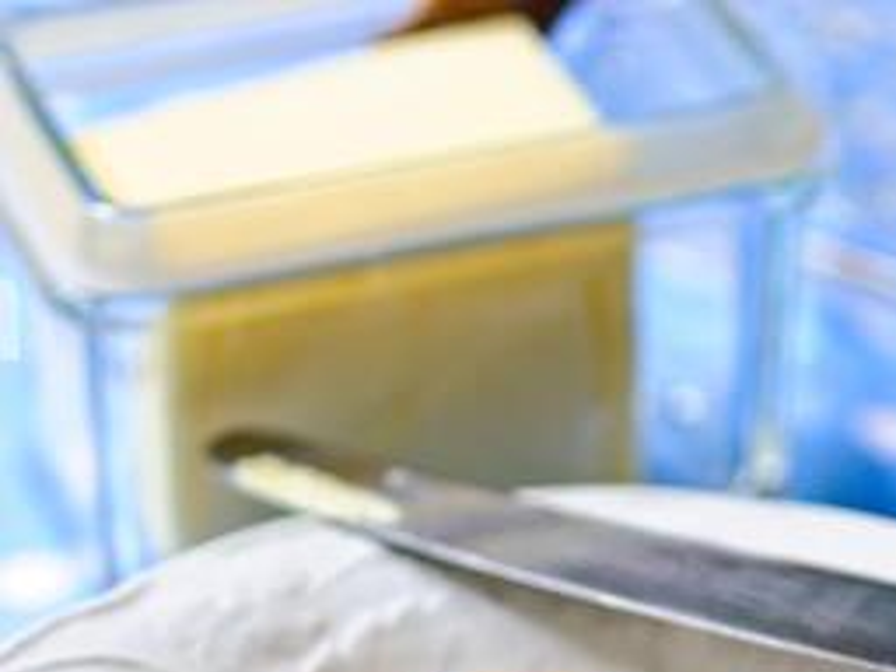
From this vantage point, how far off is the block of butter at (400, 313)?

approx. 67.6 cm

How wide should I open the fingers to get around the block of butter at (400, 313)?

approx. 6.9 cm

